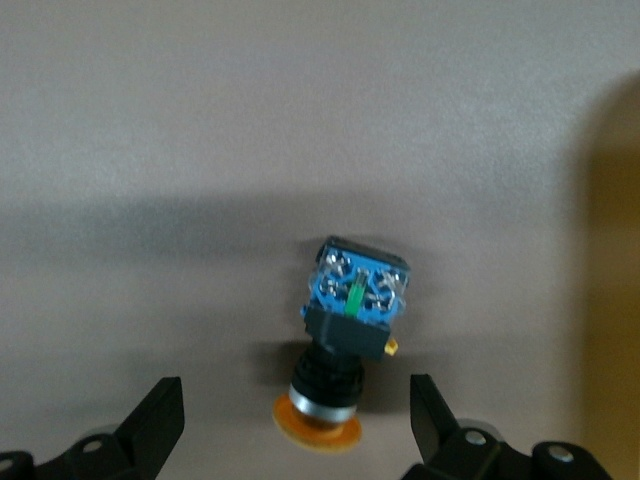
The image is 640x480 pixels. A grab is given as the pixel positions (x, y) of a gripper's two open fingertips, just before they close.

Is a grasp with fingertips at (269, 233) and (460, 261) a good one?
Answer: Yes

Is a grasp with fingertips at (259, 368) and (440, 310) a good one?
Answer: Yes

